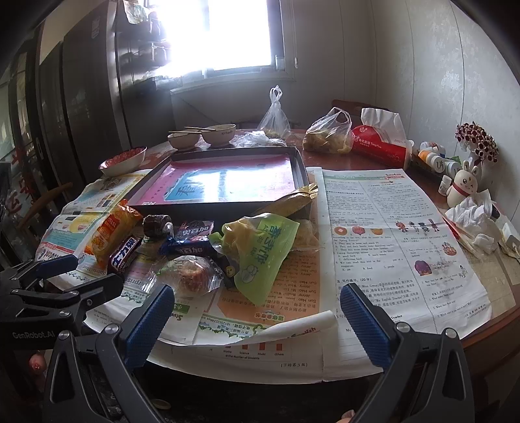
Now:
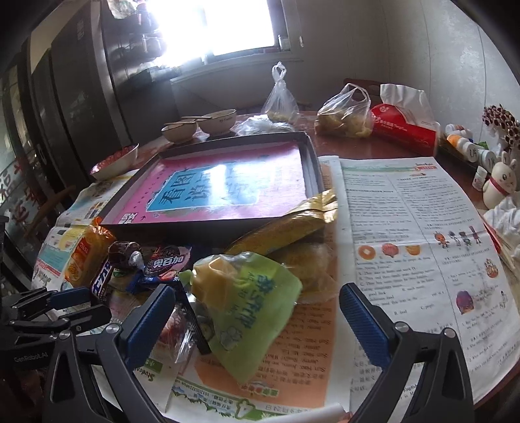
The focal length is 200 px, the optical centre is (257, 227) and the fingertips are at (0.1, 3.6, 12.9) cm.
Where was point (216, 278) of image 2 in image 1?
[243, 229]
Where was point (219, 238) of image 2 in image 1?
[234, 216]
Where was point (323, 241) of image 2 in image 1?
[309, 219]
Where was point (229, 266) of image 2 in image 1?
[251, 222]
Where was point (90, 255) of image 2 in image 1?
[117, 229]
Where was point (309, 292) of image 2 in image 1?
[300, 245]
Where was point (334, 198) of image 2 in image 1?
[316, 187]
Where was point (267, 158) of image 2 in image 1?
[264, 166]
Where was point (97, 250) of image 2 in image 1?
[125, 226]
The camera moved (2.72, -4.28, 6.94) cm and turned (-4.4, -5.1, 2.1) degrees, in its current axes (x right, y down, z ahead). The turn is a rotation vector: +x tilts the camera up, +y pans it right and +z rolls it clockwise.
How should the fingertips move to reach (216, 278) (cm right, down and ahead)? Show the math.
In image 1: (243, 229)
Lens distortion: small
Without the rotation = (243, 229) rotated by (4.4, 5.1, -2.1) degrees = (261, 214)
Shift in y = 214 - 278 = -64 px
Pixels from centre = 214 - 227 = -13 px
Depth = (focal length * move down - pixels from centre * move ahead) / shift = (200 * (-4.28) - (-13) * 6.94) / (-64) = (-856 - (-90.22)) / (-64) = -765.78 / (-64) = 12.0 cm
Right of the camera ≈ -2.6 cm
Down from the camera ≈ 3.2 cm
From the fingertips = (right, down, depth) - fingertips = (-2.6, 3.2, 12.0) - (0.1, 3.6, 12.9) = (-2.7, -0.4, -0.9) cm
Between the fingers? maybe
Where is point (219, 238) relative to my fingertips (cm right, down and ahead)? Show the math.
In image 1: (234, 216)
Lens distortion: small
Without the rotation = (234, 216) rotated by (4.4, 5.1, -2.1) degrees = (251, 201)
Shift in y = 201 - 238 = -37 px
Pixels from centre = 201 - 227 = -26 px
Depth = (focal length * move down - pixels from centre * move ahead) / shift = (200 * (-4.28) - (-26) * 6.94) / (-37) = (-856 - (-180.44)) / (-37) = -675.56 / (-37) = 18.3 cm
Right of the camera = (x - centre x) * depth / focal length = (219 - 257) * 18.3 / 200 = -3.5 cm
Down from the camera = (y - centre y) * depth / focal length = (238 - 227) * 18.3 / 200 = 1.0 cm
From the fingertips = (right, down, depth) - fingertips = (-3.5, 1.0, 18.3) - (0.1, 3.6, 12.9) = (-3.6, -2.6, 5.4) cm
Between the fingers? no
